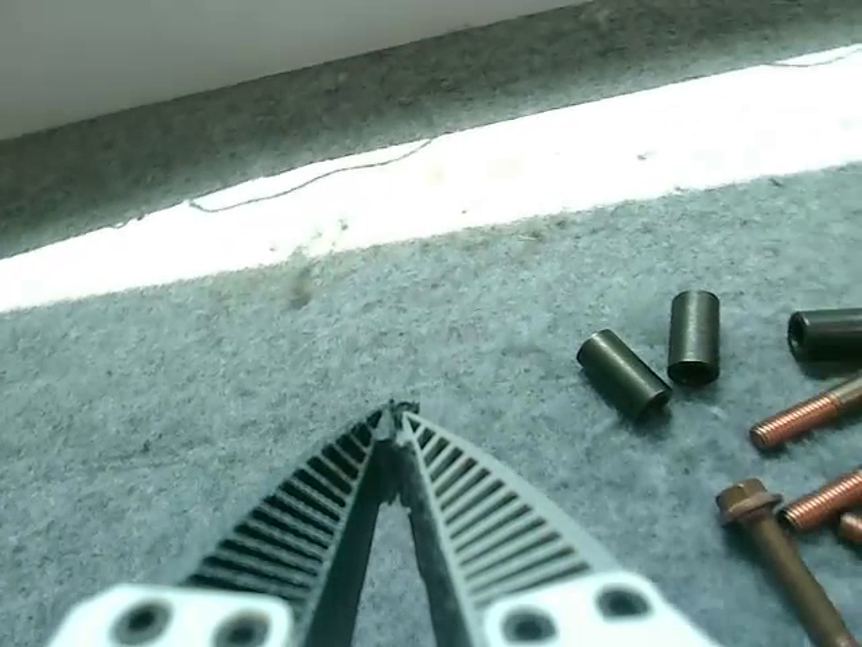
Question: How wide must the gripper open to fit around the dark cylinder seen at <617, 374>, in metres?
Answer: 0.018 m

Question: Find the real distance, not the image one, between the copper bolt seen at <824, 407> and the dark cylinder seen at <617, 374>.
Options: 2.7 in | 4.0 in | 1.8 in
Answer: 2.7 in

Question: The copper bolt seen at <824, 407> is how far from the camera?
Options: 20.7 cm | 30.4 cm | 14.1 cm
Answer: 20.7 cm

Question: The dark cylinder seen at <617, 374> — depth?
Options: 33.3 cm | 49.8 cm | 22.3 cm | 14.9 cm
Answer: 22.3 cm

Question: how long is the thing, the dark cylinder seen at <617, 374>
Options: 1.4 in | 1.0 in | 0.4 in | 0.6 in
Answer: 1.4 in

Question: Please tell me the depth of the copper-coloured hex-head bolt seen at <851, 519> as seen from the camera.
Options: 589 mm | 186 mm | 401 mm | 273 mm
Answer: 186 mm

